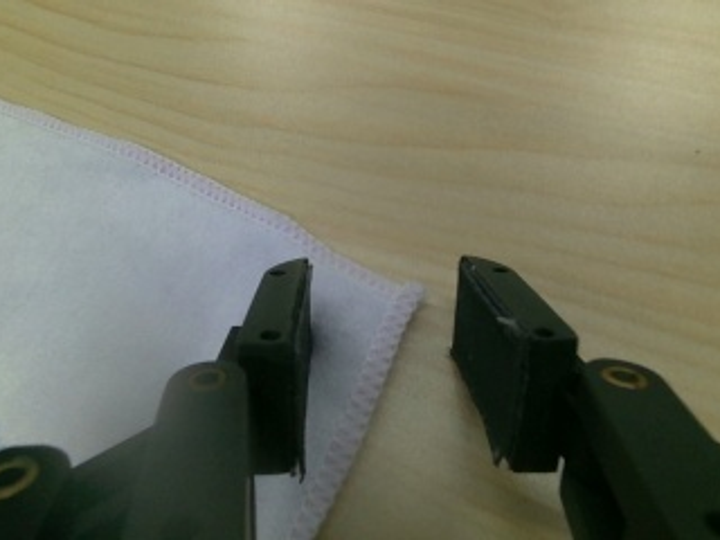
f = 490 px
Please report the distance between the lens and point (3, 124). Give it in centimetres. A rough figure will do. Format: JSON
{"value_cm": 16}

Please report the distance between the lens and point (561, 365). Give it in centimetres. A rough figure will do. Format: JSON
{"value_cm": 7}

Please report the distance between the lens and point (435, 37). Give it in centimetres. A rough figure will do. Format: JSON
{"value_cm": 16}

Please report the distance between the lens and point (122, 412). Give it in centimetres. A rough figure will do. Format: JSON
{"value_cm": 11}

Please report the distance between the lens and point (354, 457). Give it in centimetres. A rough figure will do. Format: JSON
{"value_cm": 10}

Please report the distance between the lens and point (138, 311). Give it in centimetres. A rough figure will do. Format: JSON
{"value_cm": 12}

